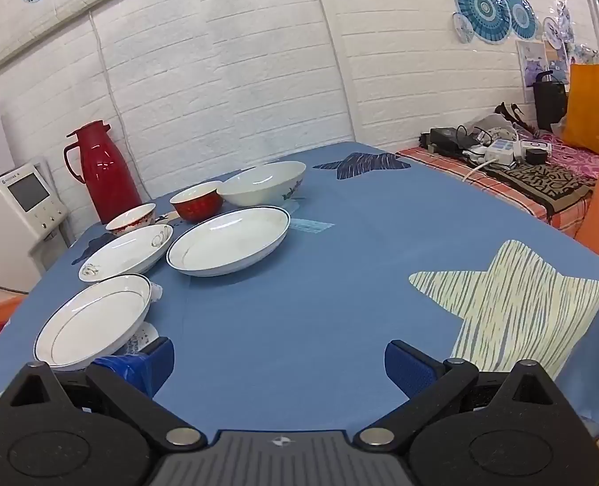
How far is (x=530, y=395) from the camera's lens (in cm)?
6.8

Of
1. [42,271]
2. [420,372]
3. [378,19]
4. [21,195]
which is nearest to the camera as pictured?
[420,372]

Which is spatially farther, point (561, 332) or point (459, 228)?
point (459, 228)

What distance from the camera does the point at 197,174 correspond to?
94.3 cm

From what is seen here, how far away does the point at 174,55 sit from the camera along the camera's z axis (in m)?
0.787

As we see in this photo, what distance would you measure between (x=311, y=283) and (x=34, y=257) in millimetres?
821

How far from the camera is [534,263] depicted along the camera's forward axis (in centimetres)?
28.0

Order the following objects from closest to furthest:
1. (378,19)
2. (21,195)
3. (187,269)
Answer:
(187,269), (21,195), (378,19)

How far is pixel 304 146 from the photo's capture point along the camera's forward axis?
98.4 centimetres

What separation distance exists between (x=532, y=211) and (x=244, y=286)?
1.847 ft

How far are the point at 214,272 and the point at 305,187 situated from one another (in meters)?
0.325

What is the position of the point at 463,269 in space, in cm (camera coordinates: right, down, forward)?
(16.7, 2.5, 30.5)

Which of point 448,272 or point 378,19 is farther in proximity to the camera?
point 378,19

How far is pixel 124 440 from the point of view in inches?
1.85

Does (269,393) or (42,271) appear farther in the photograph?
(42,271)

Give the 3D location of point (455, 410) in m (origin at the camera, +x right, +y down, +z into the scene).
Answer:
(0.040, 0.042, 0.069)

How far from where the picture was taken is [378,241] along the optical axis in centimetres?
39.5

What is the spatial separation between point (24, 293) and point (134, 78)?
70.4 centimetres

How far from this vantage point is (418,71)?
95.5 cm

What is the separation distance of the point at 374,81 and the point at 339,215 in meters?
0.682

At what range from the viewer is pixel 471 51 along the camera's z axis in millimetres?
954

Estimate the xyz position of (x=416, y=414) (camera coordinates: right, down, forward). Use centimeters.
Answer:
(2.6, 3.7, 6.2)

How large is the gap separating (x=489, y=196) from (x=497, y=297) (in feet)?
0.788
